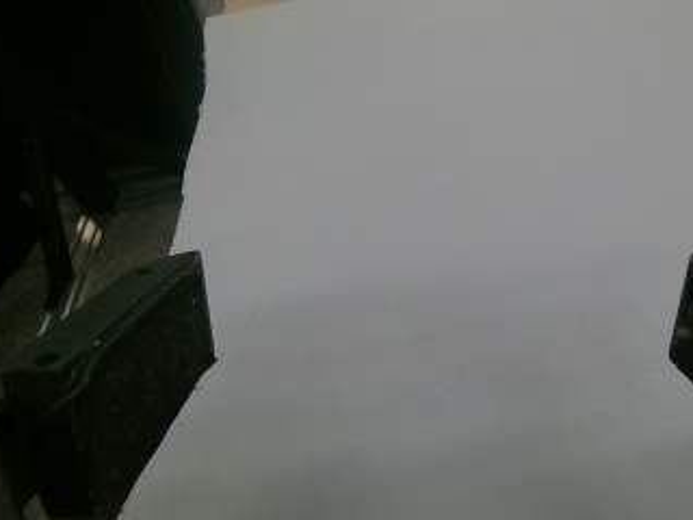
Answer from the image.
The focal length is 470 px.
depth from camera for the point at (646, 276)
Report lengths in centimetres. -> 20
Need to know how much deeper the point at (137, 230) is than the point at (278, 278). Report lengths in centimetres. -> 112
Say whether the point at (219, 492) is located less than 9 centimetres from the camera that shot this. Yes or no? -> no
Which is further into the scene, the point at (471, 170) or the point at (639, 300)? -> point at (471, 170)
From this vantage point, how far off is the point at (442, 347)? Report lengths in centimetres. -> 20
If I drew a straight line from the point at (639, 300) to the point at (471, 170), how long would it be? Report lengths in centimetres. -> 11
